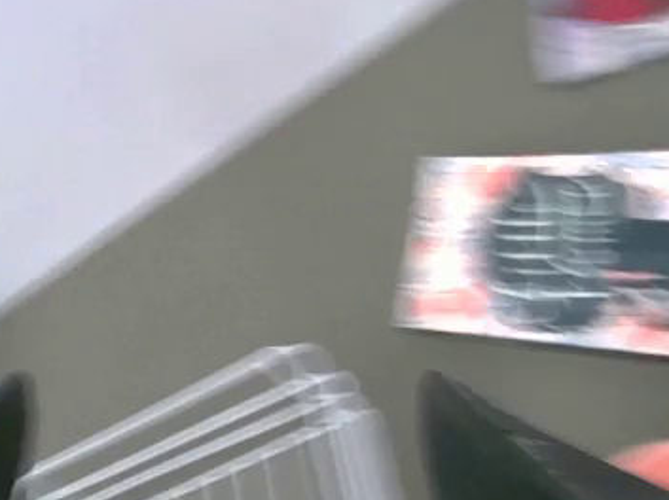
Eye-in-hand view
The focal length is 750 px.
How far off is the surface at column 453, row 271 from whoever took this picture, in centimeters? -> 54.6 cm
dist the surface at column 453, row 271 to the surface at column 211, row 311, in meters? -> 0.244 m
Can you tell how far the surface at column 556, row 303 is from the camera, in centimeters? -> 50.1 cm
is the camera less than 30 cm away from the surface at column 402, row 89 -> no
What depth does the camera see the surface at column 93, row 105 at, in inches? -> 25.9 in
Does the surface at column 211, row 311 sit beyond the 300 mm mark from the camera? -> yes
